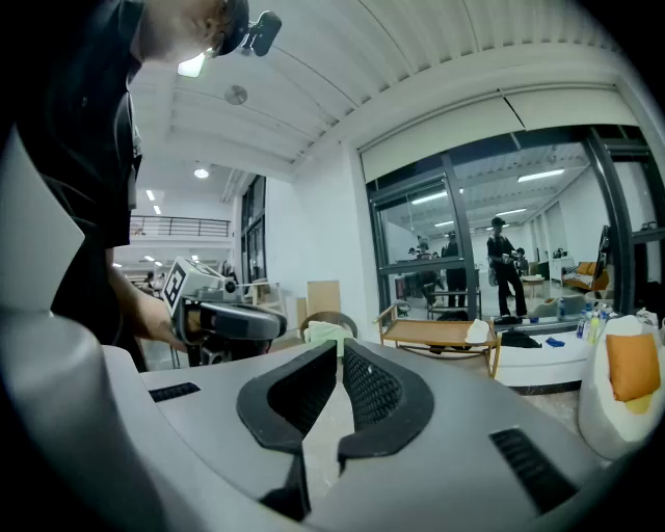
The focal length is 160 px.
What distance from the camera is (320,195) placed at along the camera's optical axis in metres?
1.90

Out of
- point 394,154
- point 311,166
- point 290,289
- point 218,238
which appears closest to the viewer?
point 394,154

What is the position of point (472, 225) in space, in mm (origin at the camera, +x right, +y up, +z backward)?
(1330, 402, -1255)

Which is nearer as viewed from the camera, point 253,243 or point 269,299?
point 269,299

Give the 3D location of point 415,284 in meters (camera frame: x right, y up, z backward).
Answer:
(0.870, -0.198, -1.665)

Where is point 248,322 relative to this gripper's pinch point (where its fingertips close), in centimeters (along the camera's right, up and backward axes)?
(-8.7, -0.6, -4.3)

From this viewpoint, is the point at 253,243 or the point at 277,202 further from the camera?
the point at 253,243

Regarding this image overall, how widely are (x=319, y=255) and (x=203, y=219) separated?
18.744ft

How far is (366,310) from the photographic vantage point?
149.8 centimetres

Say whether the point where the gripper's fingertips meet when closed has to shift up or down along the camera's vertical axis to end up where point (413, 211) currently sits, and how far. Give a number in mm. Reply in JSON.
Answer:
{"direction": "up", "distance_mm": 610}

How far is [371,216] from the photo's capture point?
1.71m

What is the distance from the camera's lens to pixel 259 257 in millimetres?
3950

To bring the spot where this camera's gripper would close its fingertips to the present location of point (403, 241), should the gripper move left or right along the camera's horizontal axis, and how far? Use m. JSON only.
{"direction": "right", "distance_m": 0.687}

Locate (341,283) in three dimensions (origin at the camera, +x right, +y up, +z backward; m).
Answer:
(0.040, -0.181, -1.707)

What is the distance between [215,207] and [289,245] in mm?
5094

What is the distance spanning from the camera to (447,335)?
75.4 centimetres

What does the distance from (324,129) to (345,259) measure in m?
1.69

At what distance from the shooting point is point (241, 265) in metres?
5.08

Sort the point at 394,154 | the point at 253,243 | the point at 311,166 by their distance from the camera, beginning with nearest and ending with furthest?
the point at 394,154 < the point at 311,166 < the point at 253,243

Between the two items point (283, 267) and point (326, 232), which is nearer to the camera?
point (326, 232)

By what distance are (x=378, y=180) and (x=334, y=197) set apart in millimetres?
552

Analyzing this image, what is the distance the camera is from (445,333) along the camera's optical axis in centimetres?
78.3

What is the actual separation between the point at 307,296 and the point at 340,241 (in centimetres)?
93.6

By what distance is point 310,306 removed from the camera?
208.4 centimetres

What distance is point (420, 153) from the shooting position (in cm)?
123.5

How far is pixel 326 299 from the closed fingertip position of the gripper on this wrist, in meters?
1.79

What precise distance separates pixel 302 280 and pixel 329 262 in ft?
1.97
